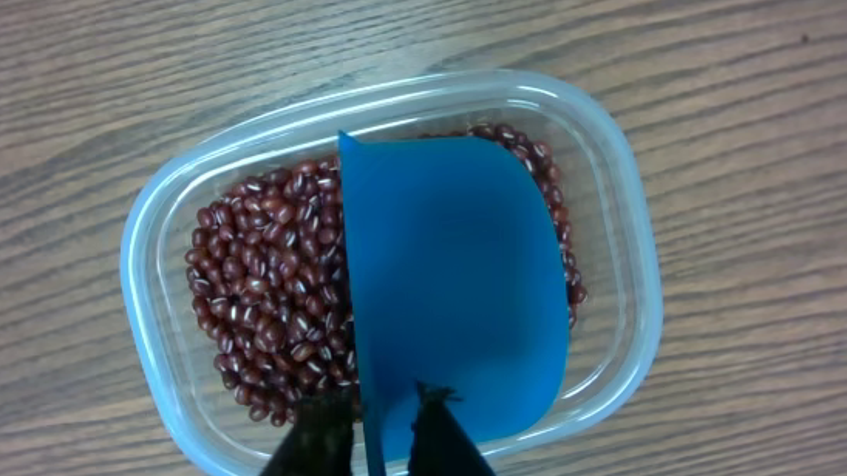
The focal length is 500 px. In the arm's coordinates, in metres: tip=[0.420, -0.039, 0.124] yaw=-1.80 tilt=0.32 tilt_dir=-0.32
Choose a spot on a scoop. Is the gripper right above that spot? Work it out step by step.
Scoop: at (459, 297)
Where the gripper would land: (381, 282)
Error right in the picture ≈ 0.017 m
Error up in the picture ≈ 0.017 m, after correcting for the viewing angle (in raw pixels, the point is below the landing spot)
Picture right, in the arm's axes = (cos(yaw), sin(yaw)) = (cos(-1.80), sin(-1.80)) = (-0.227, -0.974)
Picture up, in the arm's axes = (-sin(yaw), cos(yaw)) = (0.974, -0.227)
Move = error right * picture right + error up * picture up = 0.017 * (-0.227, -0.974) + 0.017 * (0.974, -0.227) = (0.013, -0.020) m
Goal = tip + move = (0.420, -0.039) + (0.013, -0.020) = (0.433, -0.059) m
Length of the move = sqrt(0.013^2 + (-0.020)^2) = 0.024 m
Lined up (within 0.02 m)? 0.024 >= 0.02, so no
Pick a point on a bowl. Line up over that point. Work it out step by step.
Bowl: at (404, 108)
Where the gripper would land: (381, 282)
Error right in the picture ≈ 0.006 m
Error up in the picture ≈ 0.066 m
Picture right, in the arm's axes = (cos(yaw), sin(yaw)) = (cos(-1.80), sin(-1.80)) = (-0.227, -0.974)
Picture up, in the arm's axes = (-sin(yaw), cos(yaw)) = (0.974, -0.227)
Move = error right * picture right + error up * picture up = 0.006 * (-0.227, -0.974) + 0.066 * (0.974, -0.227) = (0.063, -0.021) m
Goal = tip + move = (0.420, -0.039) + (0.063, -0.021) = (0.483, -0.060) m
Length of the move = sqrt(0.063^2 + (-0.021)^2) = 0.066 m
Lined up before moving (within 0.02 m)? 0.066 >= 0.02, so no
